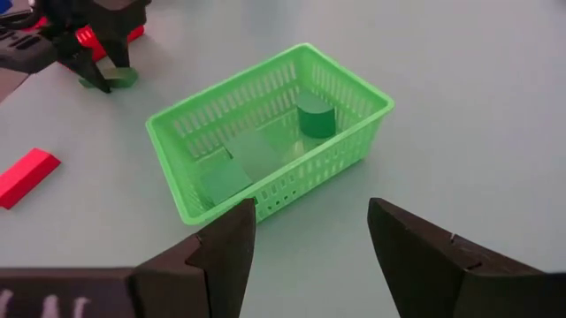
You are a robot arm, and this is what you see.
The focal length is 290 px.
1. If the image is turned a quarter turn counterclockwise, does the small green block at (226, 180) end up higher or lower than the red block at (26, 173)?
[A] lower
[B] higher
B
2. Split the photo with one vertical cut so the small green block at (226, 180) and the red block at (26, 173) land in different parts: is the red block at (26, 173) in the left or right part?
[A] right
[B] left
B
